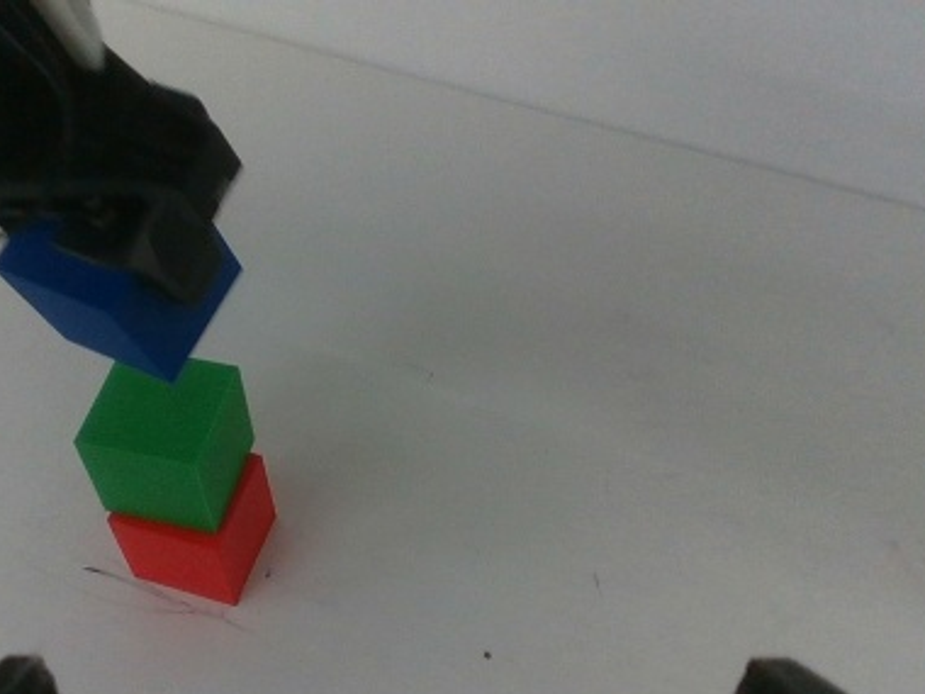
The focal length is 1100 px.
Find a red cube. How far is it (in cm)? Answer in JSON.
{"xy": [195, 561], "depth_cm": 45.7}
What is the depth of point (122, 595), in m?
0.49
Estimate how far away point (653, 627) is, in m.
0.46
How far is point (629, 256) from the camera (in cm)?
58.5
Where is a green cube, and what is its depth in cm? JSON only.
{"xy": [161, 441], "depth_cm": 40.8}
